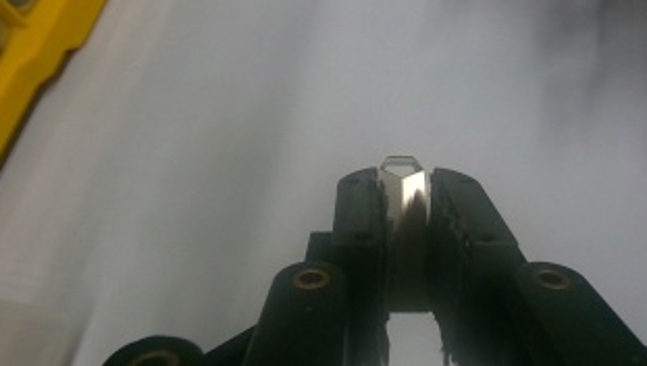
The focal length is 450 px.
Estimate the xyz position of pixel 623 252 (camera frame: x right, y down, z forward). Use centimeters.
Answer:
(13.2, 3.1, 18.7)

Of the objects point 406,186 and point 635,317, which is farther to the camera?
point 635,317

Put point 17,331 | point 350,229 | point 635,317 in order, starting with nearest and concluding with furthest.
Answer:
point 350,229 < point 635,317 < point 17,331

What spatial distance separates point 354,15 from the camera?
24.9cm

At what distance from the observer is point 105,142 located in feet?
0.754

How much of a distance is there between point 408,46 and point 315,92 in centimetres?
5.6

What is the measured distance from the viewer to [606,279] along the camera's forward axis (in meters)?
0.184

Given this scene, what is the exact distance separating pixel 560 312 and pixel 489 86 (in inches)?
7.32

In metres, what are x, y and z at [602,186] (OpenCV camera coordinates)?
(0.130, 0.001, 0.200)

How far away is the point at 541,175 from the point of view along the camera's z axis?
0.204m

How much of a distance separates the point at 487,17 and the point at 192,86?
162mm

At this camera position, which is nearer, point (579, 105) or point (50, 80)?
point (579, 105)

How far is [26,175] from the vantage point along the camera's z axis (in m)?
0.226

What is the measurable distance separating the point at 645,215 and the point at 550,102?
69mm

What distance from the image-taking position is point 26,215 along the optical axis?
218 millimetres

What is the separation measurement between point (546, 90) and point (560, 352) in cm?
20.0

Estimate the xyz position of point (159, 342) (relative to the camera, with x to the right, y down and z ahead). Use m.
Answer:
(-0.023, 0.022, 0.064)

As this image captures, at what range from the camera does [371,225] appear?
8.3 centimetres

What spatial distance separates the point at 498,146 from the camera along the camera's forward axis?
212 millimetres

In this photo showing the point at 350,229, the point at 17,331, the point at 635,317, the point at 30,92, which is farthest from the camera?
the point at 30,92

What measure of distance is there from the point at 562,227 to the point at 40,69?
25.8 centimetres

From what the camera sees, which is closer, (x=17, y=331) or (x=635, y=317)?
(x=635, y=317)

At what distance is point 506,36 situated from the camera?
0.236m
